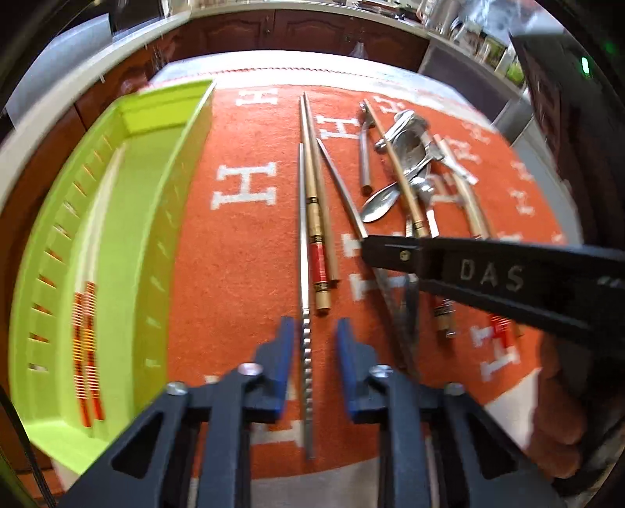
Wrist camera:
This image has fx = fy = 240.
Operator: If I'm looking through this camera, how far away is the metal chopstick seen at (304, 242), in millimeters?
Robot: 147 millimeters.
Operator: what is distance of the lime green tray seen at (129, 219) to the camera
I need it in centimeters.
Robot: 13.8 centimeters.
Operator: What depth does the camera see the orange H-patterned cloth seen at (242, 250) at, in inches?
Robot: 5.6 inches.
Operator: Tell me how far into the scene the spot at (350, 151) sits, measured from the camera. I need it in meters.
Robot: 0.195 meters.
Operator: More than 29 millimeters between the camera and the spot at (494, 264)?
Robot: Yes.
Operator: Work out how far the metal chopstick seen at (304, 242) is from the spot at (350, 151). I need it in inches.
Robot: 4.2 inches.
